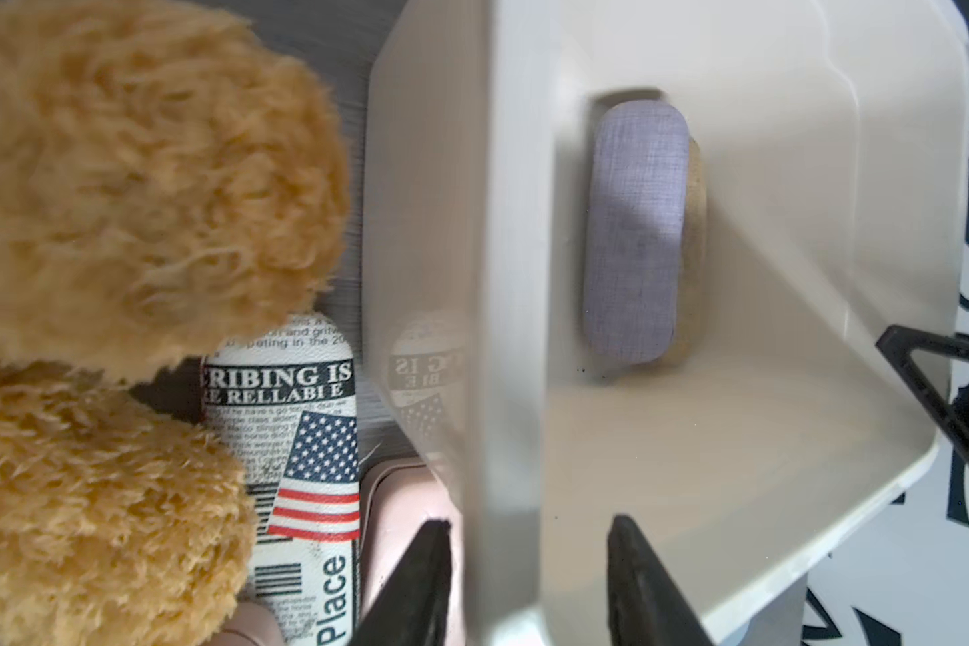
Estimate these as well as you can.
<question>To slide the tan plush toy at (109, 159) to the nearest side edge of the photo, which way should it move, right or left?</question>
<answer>Left</answer>
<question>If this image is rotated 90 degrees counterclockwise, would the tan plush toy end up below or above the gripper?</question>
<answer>Below</answer>
